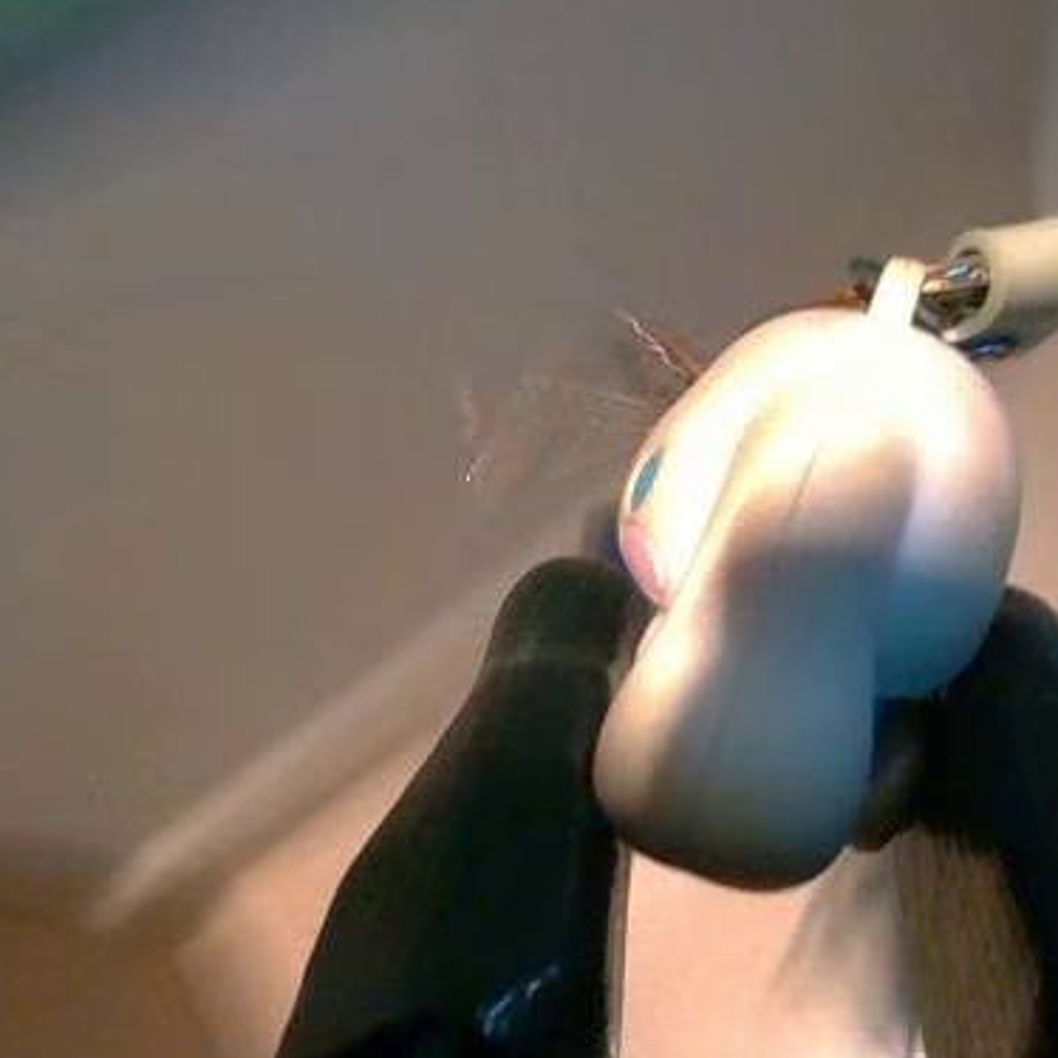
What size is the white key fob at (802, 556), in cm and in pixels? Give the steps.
Real span: about 3.8 cm
Edge pixels: (623, 828), (943, 344)
Span in pixels = sqrt((943 - 623)^2 + (828 - 344)^2) = 580 px
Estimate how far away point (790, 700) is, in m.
0.07
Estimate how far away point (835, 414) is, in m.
0.07
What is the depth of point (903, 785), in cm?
7.9
